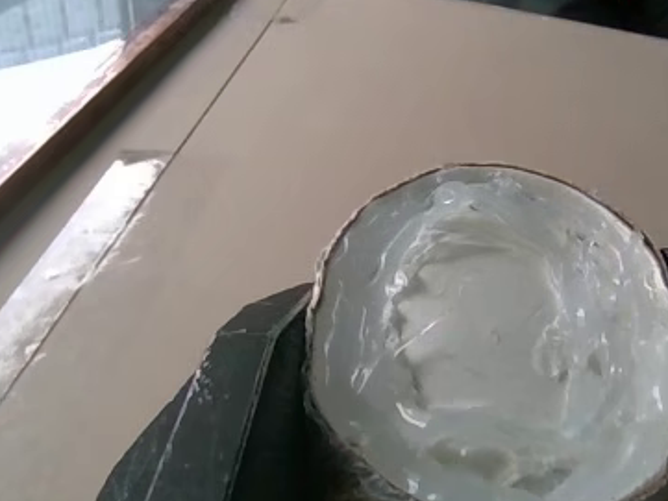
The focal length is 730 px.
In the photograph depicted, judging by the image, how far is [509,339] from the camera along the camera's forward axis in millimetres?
85

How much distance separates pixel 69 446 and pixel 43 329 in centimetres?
6.1

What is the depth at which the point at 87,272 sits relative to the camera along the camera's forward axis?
0.34 metres

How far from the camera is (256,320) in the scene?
0.09 meters

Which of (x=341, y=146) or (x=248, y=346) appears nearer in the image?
(x=248, y=346)

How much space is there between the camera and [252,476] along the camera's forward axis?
6.6 cm

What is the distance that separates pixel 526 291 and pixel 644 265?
16mm

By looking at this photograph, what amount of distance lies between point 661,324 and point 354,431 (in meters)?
0.04

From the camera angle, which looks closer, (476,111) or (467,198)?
(467,198)

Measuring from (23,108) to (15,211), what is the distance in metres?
0.07

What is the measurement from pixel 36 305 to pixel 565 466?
11.64 inches

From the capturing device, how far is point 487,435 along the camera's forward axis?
7.6 centimetres

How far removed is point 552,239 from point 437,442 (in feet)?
0.12

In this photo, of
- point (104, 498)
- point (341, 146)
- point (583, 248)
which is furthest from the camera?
point (341, 146)

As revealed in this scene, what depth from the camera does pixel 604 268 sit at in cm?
9.1

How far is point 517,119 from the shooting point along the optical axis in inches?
18.15

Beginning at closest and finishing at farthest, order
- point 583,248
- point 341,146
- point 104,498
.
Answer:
point 104,498 < point 583,248 < point 341,146

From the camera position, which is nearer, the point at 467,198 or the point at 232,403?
the point at 232,403

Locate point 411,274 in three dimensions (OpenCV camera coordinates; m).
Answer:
(0.010, 0.003, 0.092)

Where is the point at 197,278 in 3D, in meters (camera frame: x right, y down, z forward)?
(-0.062, 0.013, 0.345)

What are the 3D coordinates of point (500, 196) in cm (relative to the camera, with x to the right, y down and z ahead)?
(2.3, -0.8, 10.1)

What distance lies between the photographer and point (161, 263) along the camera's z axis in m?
0.35

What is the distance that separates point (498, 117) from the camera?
0.46 metres
